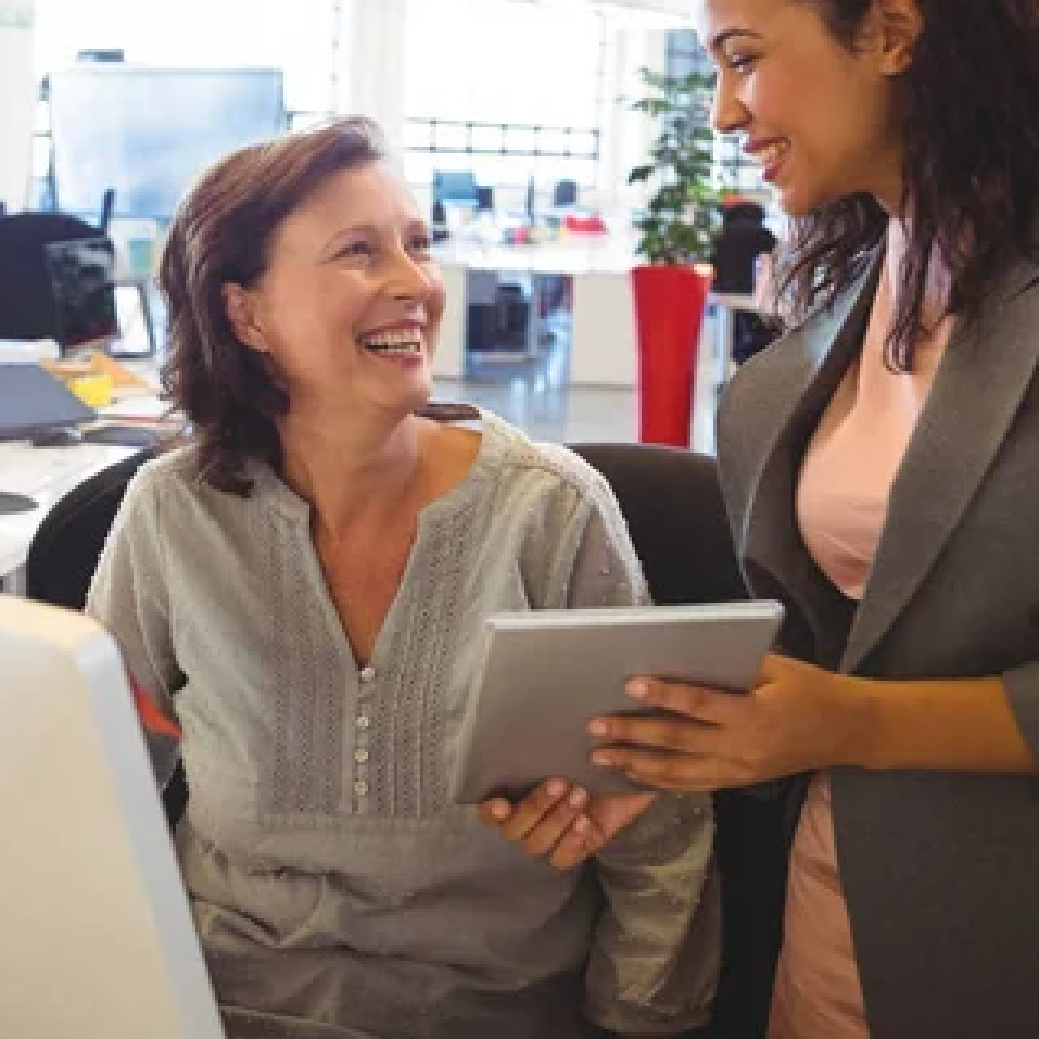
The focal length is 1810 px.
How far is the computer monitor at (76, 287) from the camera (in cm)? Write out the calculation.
Opposite edges: (77, 239), (89, 345)
Actual size ≈ 33.0 cm
Size in the image = √((89 - 77)² + (345 - 239)²) = 107 px
Distance = focal length × actual size / size in the image = 1810 × 33.0 / 107 = 558.2 cm
